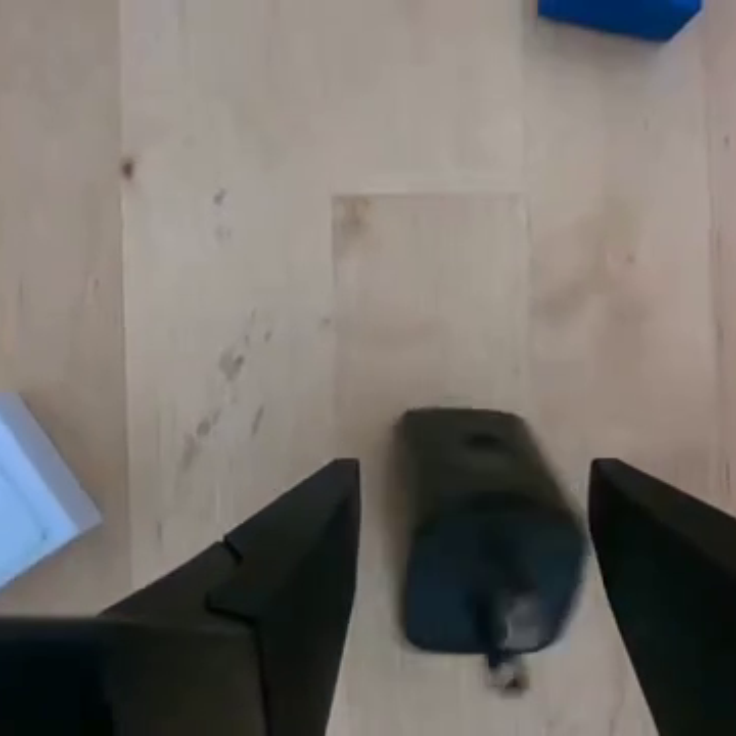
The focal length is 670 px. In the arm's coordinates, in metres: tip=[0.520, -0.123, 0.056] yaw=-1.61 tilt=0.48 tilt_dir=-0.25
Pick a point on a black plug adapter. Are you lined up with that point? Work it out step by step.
Black plug adapter: at (483, 530)
Where the gripper would land: (475, 482)
Offset right in the image ≈ 0.000 m
Offset up in the image ≈ -0.007 m
Image right, in the arm's axes = (cos(yaw), sin(yaw)) = (cos(-1.61), sin(-1.61)) = (-0.039, -0.999)
Image up, in the arm's axes = (-sin(yaw), cos(yaw)) = (0.999, -0.039)
Move = offset right × image right + offset up × image up = 0.000 × (-0.039, -0.999) + (-0.007) × (0.999, -0.039) = (-0.007, 0.000) m
New position = tip + move = (0.520, -0.123) + (-0.007, 0.000) = (0.513, -0.123) m
Length of the move = √((-0.007)² + 0.000²) = 0.007 m
Lined up (within 0.02 m)? 0.007 < 0.02, so yes
